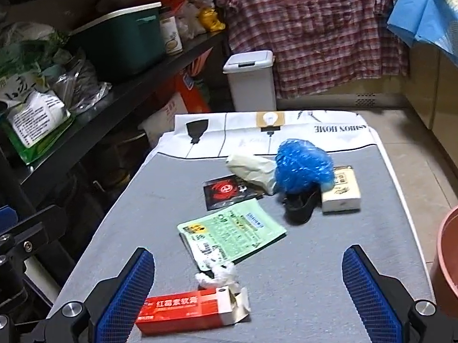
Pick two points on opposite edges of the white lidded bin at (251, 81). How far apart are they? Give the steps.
True span ≈ 17.9 cm
Opposite edges: (228, 82), (273, 80)
Apparent span = √((273 − 228)² + (82 − 80)²) = 45 px
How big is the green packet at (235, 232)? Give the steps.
True span ≈ 12.1 cm
Opposite edges: (188, 250), (273, 219)
Apparent span = √((273 − 188)² + (250 − 219)²) = 90 px
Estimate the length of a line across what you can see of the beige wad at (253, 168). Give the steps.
True span ≈ 4.4 cm
Opposite edges: (246, 181), (260, 156)
Apparent span = √((260 − 246)² + (181 − 156)²) = 29 px
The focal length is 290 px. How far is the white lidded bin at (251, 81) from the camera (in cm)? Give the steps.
Depth = focal length × true span ÷ apparent span = 290 × 17.9 ÷ 45 = 115.4 cm
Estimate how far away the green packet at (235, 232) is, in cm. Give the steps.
Depth = focal length × true span ÷ apparent span = 290 × 12.1 ÷ 90 = 39.0 cm
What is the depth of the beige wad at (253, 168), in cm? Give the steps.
Depth = focal length × true span ÷ apparent span = 290 × 4.4 ÷ 29 = 44.0 cm
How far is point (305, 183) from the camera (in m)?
0.387
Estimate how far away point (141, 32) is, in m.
0.592
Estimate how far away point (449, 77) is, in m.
0.693
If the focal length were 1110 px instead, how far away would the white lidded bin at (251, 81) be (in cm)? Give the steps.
Depth = focal length × true span ÷ apparent span = 1110 × 17.9 ÷ 45 = 441.5 cm
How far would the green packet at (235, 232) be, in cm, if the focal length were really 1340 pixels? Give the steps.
Depth = focal length × true span ÷ apparent span = 1340 × 12.1 ÷ 90 = 180.2 cm
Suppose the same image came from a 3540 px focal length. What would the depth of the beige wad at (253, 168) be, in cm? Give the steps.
Depth = focal length × true span ÷ apparent span = 3540 × 4.4 ÷ 29 = 537.1 cm
